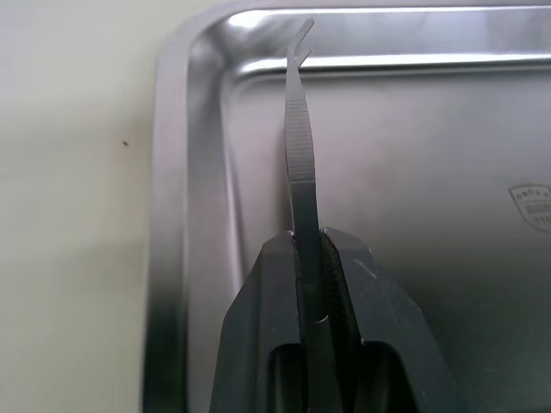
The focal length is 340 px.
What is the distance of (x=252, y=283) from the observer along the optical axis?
7.1 cm

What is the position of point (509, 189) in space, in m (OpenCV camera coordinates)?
(0.098, -0.006, 0.141)

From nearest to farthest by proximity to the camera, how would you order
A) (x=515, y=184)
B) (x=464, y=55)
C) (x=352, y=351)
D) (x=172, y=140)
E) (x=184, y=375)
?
(x=352, y=351)
(x=184, y=375)
(x=172, y=140)
(x=515, y=184)
(x=464, y=55)

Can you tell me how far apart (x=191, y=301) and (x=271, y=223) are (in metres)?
0.040

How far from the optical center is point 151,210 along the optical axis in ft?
0.338

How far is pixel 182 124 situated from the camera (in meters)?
0.122

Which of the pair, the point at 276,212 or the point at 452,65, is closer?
the point at 276,212

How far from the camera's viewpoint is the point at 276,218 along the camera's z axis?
12.3 centimetres

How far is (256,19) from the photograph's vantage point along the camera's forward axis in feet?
0.504

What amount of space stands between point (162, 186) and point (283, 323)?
2.61 inches

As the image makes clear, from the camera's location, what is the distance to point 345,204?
13.3cm

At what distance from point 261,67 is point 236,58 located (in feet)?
0.042

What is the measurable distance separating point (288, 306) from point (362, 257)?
0.072ft

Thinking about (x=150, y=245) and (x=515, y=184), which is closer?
(x=150, y=245)

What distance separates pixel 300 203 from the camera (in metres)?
0.096

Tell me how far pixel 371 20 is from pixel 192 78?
0.091 m

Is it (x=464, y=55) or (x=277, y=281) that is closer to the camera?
(x=277, y=281)

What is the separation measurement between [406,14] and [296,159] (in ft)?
0.377

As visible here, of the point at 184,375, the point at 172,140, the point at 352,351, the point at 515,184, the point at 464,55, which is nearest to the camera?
the point at 352,351

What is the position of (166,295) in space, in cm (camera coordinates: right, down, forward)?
(-3.0, 2.4, 9.0)

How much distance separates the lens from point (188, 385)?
8.5 centimetres

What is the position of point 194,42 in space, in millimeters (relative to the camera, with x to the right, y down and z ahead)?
(-36, -70, 146)

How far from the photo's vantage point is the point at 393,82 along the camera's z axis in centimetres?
17.3
